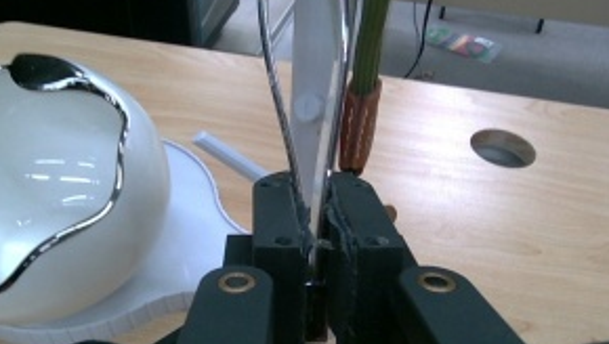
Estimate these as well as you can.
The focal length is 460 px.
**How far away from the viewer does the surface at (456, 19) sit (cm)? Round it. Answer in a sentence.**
The distance between the lens and the surface at (456, 19) is 213 centimeters.

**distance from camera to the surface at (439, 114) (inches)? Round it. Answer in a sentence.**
The distance from the camera to the surface at (439, 114) is 16 inches.

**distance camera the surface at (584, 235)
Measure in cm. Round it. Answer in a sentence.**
Seen from the camera, the surface at (584, 235) lies at a depth of 31 centimeters.

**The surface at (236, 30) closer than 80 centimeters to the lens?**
no

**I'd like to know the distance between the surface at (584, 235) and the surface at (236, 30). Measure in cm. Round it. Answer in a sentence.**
The direct distance between the surface at (584, 235) and the surface at (236, 30) works out to 179 centimeters.

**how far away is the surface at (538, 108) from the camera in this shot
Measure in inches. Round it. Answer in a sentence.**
The surface at (538, 108) has a depth from the camera of 17 inches.

